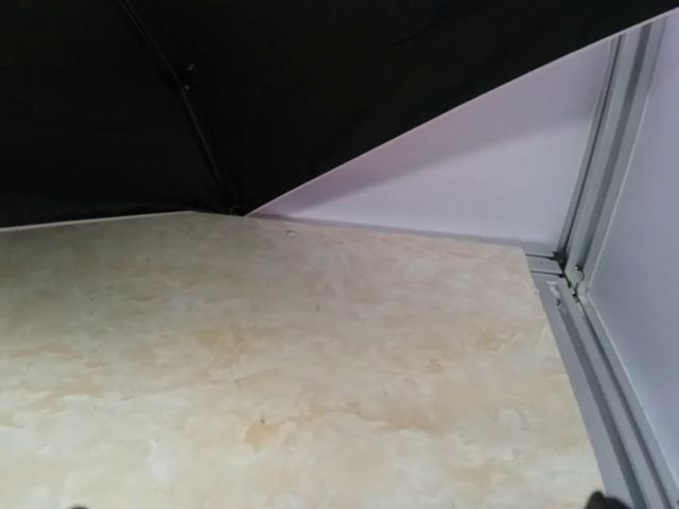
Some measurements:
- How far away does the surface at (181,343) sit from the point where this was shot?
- 12.7 inches
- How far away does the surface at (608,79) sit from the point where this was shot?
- 16.5 inches
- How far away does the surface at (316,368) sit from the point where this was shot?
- 12.3 inches
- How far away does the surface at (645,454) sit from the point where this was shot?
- 10.8 inches
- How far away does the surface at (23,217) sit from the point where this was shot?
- 17.1 inches
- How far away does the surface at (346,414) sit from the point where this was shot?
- 11.2 inches
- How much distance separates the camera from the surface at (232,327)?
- 13.4 inches
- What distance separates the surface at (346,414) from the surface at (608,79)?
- 13.9 inches
